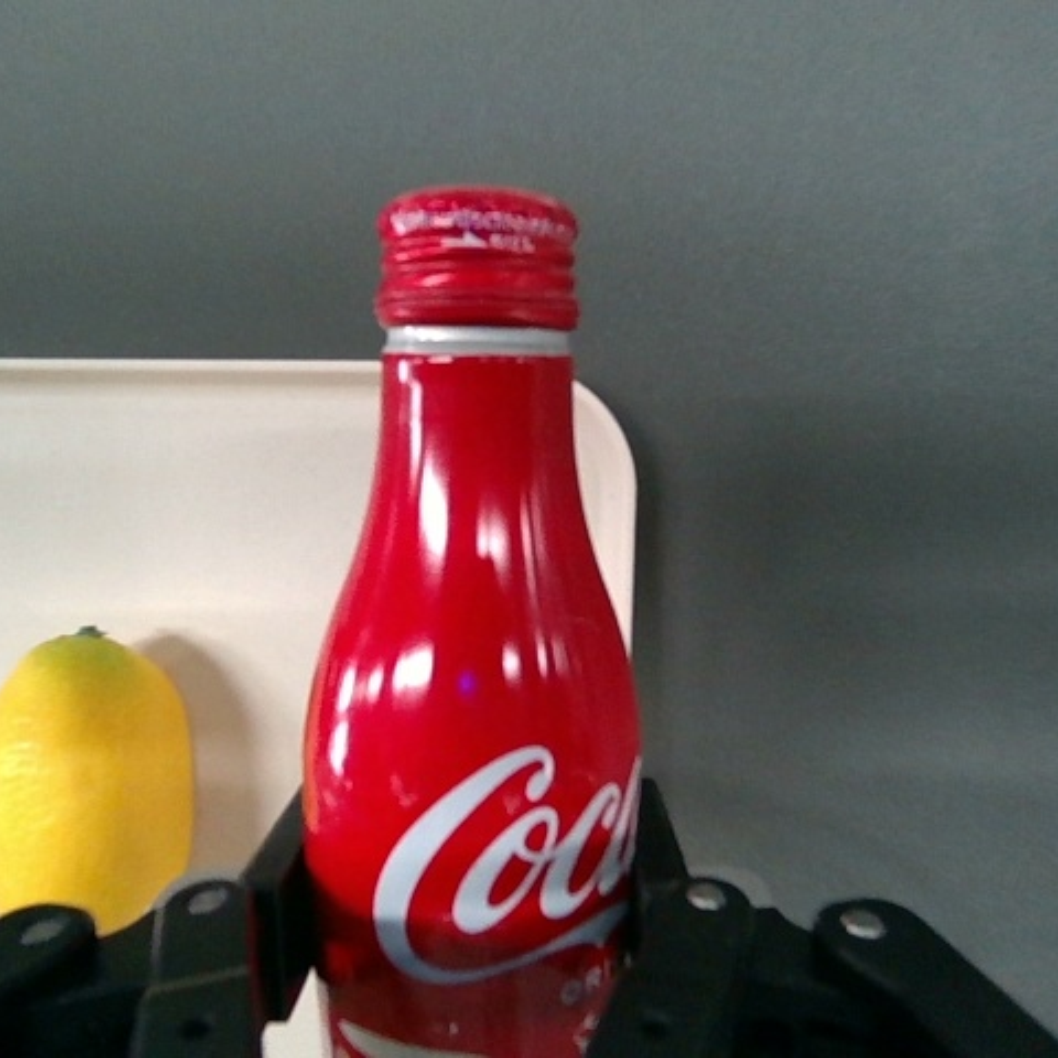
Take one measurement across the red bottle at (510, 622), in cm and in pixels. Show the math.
Physical size ~ 3.8 cm
Edges: (333, 622), (616, 622)
Apparent size = 616 - 333 = 283 px
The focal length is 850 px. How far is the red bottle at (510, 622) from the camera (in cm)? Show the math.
Depth = focal length * physical size / apparent size = 850 * 3.8 / 283 = 11.4 cm
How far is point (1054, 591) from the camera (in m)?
0.226
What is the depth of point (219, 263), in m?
0.249
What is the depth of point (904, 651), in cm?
23.0
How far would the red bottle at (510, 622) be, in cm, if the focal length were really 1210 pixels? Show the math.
Depth = focal length * physical size / apparent size = 1210 * 3.8 / 283 = 16.2 cm
